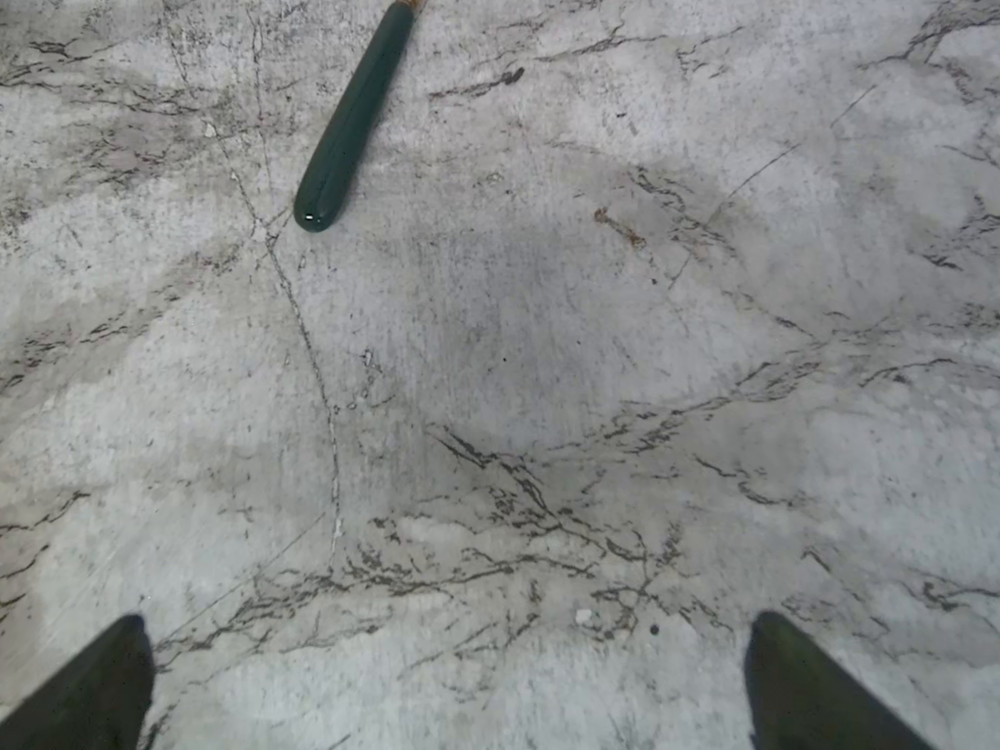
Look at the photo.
In camera coordinates, the green-handled gold fork located at x=402, y=11 has a depth of 0.22 m.
The end effector points straight at the green-handled gold fork located at x=402, y=11 after shifting 0.02 m left and 0.08 m up.
